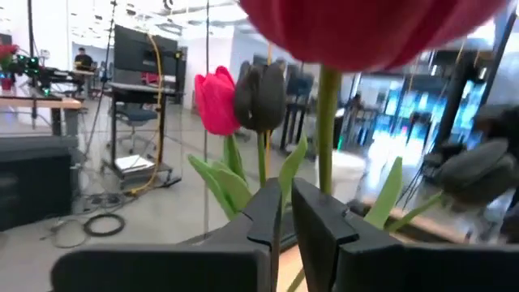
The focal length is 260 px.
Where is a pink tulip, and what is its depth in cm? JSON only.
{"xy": [213, 85], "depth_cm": 17.8}
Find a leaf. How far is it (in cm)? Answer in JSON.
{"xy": [377, 215], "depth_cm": 19.9}
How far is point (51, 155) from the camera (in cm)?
196.2
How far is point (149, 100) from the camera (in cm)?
273.7
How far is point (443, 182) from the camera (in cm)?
17.9
